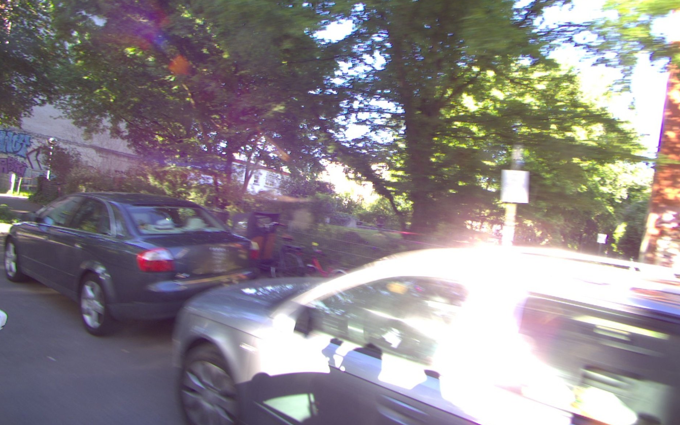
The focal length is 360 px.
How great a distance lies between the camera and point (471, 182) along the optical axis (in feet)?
24.2

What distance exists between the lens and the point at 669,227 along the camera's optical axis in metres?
9.17

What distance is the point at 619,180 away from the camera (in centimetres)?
3027

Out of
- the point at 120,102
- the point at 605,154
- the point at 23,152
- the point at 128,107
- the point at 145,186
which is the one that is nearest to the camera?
the point at 605,154

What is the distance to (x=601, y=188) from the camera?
28.9m

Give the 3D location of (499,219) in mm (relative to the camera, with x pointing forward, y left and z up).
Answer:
(8289, -3694, -147)

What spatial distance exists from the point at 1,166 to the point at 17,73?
16034 mm

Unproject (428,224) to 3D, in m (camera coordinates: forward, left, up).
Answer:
(7.92, -1.96, -0.25)

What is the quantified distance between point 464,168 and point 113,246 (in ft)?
22.4

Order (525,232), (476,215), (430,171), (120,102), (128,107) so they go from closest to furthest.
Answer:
1. (430,171)
2. (525,232)
3. (476,215)
4. (128,107)
5. (120,102)

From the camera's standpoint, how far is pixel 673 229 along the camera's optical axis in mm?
9136

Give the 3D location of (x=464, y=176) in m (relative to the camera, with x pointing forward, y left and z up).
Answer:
(7.31, -2.55, 0.70)

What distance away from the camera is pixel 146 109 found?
16486 mm

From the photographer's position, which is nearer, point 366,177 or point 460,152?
point 460,152

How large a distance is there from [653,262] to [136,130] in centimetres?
2276

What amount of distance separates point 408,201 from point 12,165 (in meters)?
29.6

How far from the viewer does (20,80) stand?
1325cm

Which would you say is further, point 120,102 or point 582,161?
point 120,102

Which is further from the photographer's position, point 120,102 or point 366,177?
point 120,102

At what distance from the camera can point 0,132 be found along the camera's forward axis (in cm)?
2444

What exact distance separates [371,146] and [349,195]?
47.1 metres

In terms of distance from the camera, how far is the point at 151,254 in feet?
11.4

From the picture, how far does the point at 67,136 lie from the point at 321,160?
80.0 ft
